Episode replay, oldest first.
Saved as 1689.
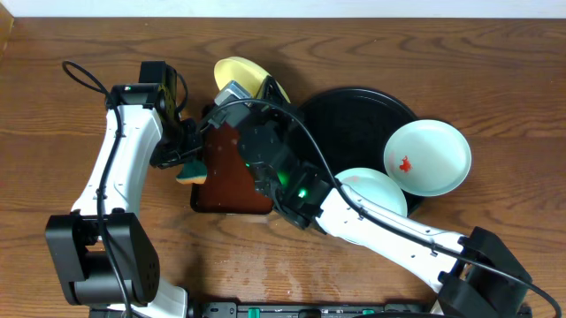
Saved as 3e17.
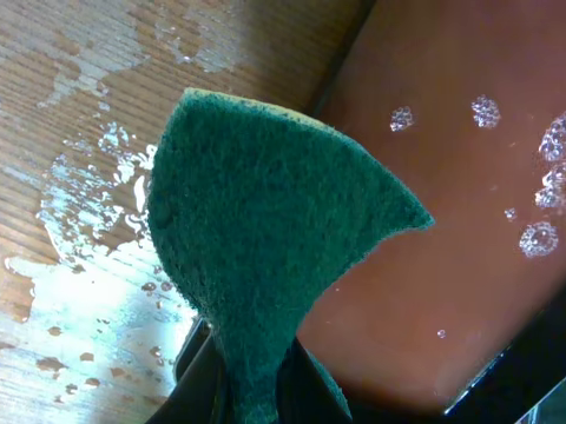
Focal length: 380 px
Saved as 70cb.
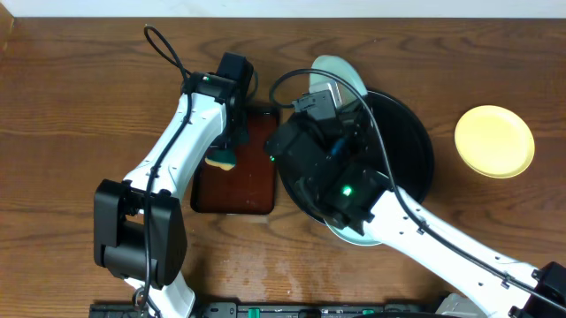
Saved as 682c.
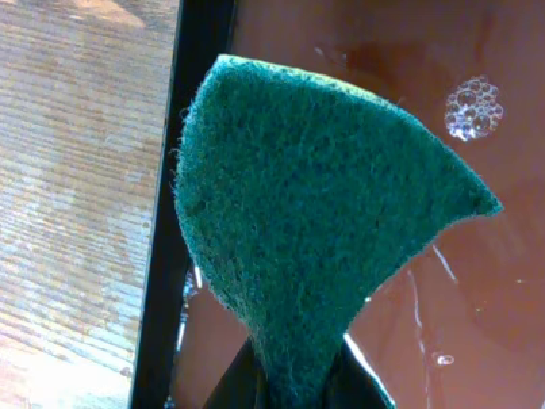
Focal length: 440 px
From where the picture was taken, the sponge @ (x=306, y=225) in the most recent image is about 74 millimetres away.
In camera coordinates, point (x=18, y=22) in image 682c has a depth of 200 millimetres.
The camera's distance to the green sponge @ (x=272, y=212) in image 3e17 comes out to 76 millimetres.
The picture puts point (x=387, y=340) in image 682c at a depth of 197 millimetres.
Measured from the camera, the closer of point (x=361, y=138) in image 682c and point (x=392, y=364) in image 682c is point (x=361, y=138) in image 682c.
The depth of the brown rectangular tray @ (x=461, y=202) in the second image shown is 203 millimetres.
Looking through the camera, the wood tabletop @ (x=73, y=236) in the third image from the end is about 194 millimetres away.
